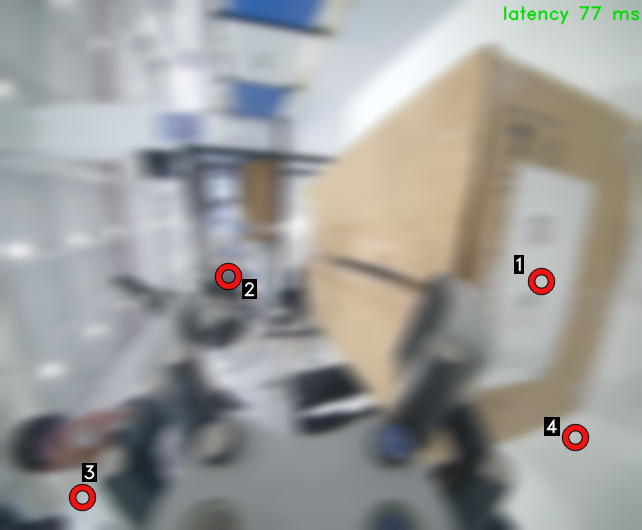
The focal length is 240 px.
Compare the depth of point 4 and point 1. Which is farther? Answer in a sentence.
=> Point 4 is the farther one.
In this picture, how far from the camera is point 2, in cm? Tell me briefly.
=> Approximately 34.1 cm.
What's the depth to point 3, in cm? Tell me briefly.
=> Estimated at 31.6 cm.
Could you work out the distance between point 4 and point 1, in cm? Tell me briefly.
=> Somewhere around 17.6 cm.
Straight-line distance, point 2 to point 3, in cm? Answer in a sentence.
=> I get 40.1 cm.
